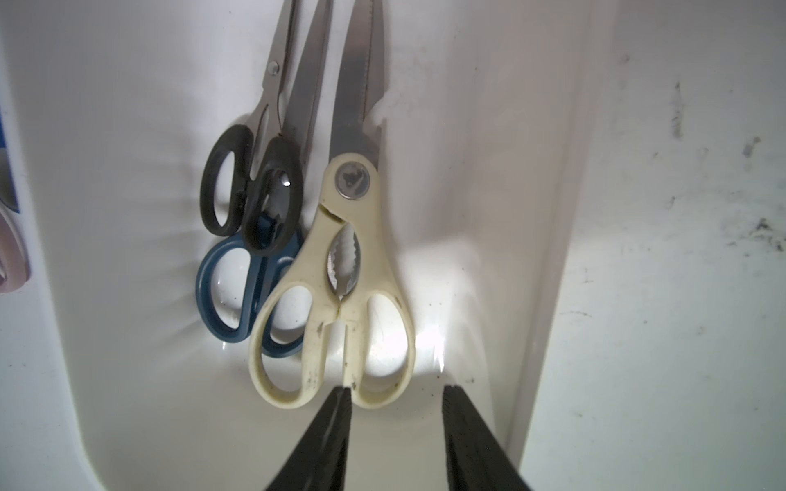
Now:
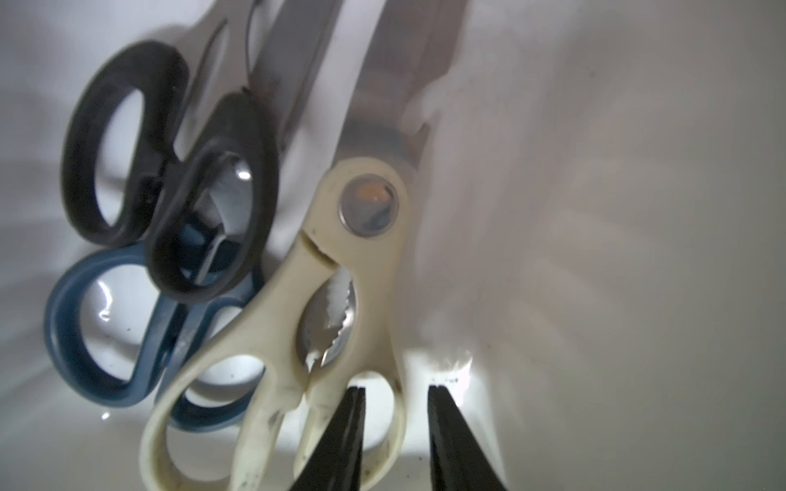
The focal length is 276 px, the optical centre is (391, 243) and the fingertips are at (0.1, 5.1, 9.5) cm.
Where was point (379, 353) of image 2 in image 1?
[380, 277]
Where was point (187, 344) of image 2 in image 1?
[266, 292]
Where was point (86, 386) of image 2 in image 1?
[216, 329]
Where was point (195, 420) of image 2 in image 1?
[281, 350]
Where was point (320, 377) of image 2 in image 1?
[346, 299]
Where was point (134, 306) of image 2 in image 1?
[236, 282]
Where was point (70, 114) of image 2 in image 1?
[202, 172]
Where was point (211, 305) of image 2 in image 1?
[278, 264]
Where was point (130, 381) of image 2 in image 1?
[238, 327]
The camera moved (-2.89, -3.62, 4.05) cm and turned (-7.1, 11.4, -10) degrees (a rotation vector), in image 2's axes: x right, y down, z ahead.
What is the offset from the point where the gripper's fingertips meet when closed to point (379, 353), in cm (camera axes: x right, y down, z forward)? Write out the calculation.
Same point in image 1: (380, 277)
Lens distortion: small
Without the rotation = (380, 277) rotated by (7.1, -11.4, 10) degrees = (321, 236)
Parallax in y = 236 - 353 = -117 px
Pixels from centre = 236 - 243 = -7 px
Depth = (focal length × move down - pixels from centre × move ahead) / parallax = (276 × (-3.62) - (-7) × 4.05) / (-117) = (-999.12 - (-28.35)) / (-117) = -970.77 / (-117) = 8.3 cm
Right of the camera ≈ -0.4 cm
Down from the camera ≈ 3.1 cm
Offset = (right, down, depth) - fingertips = (-0.4, 3.1, 8.3) - (0.1, 5.1, 9.5) = (-0.5, -2.0, -1.2) cm
Between the fingers? no
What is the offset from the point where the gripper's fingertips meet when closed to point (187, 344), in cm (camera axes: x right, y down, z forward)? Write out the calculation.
Same point in image 1: (266, 292)
Lens distortion: small
Without the rotation = (266, 292) rotated by (7.1, -11.4, 10) degrees = (190, 231)
Parallax in y = 231 - 344 = -113 px
Pixels from centre = 231 - 243 = -12 px
Depth = (focal length × move down - pixels from centre × move ahead) / parallax = (276 × (-3.62) - (-12) × 4.05) / (-113) = (-999.12 - (-48.6)) / (-113) = -950.52 / (-113) = 8.4 cm
Right of the camera ≈ -6.3 cm
Down from the camera ≈ 2.9 cm
Offset = (right, down, depth) - fingertips = (-6.3, 2.9, 8.4) - (0.1, 5.1, 9.5) = (-6.4, -2.2, -1.1) cm
Between the fingers? no
